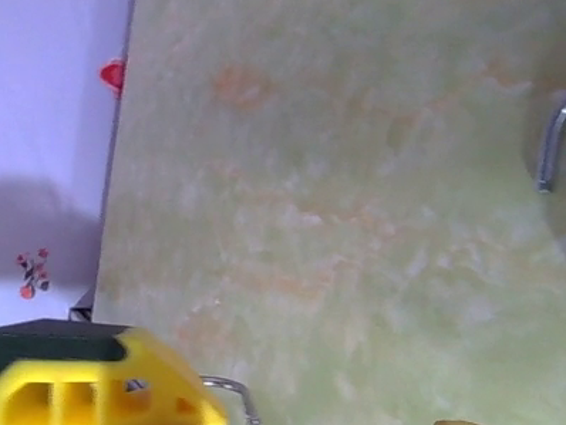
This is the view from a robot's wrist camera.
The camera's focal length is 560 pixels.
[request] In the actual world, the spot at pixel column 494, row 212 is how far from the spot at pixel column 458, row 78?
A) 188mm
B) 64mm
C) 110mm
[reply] B
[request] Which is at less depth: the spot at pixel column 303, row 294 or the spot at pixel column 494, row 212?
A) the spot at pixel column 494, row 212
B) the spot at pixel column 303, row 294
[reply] A
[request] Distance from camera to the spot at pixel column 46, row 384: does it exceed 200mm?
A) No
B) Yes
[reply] A
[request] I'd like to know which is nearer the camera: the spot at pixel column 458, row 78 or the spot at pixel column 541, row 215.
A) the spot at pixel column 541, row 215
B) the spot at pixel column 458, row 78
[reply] A
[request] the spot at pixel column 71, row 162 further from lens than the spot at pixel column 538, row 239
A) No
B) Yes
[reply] B
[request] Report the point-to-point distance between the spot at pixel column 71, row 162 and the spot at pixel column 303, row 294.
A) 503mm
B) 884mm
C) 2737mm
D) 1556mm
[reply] A
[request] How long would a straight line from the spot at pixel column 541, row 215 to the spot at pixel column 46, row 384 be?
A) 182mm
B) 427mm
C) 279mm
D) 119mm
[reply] A
